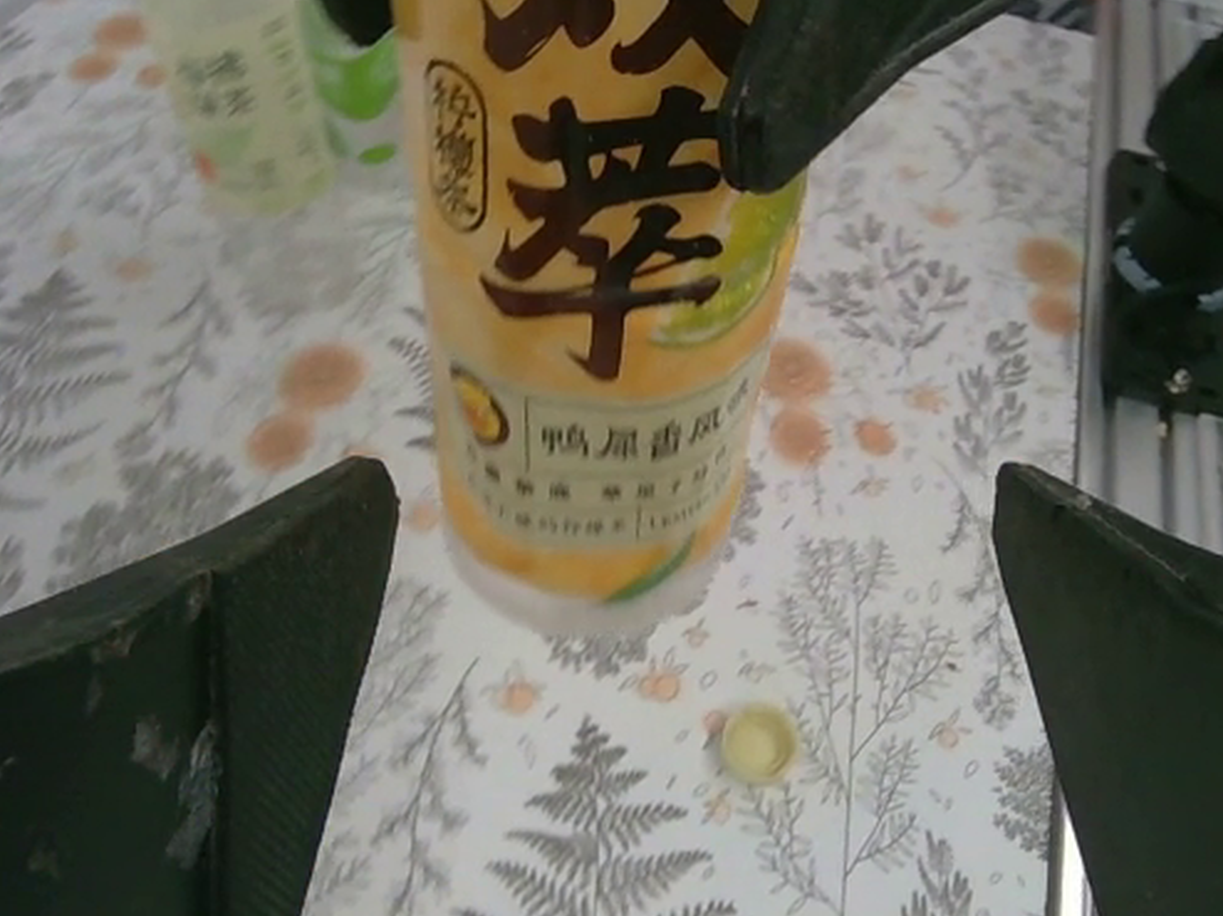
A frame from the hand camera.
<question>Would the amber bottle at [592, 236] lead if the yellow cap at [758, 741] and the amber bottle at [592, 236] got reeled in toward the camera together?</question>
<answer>yes</answer>
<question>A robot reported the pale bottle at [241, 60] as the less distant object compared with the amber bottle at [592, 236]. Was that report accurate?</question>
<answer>no</answer>
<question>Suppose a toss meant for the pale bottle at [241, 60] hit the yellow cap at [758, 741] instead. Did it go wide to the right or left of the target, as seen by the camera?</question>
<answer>right</answer>
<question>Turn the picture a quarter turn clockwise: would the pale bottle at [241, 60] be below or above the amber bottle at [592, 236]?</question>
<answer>above</answer>
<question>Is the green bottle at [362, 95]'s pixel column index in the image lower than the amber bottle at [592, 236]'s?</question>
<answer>yes</answer>
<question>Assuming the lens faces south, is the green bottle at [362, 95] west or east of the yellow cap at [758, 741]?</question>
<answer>east</answer>
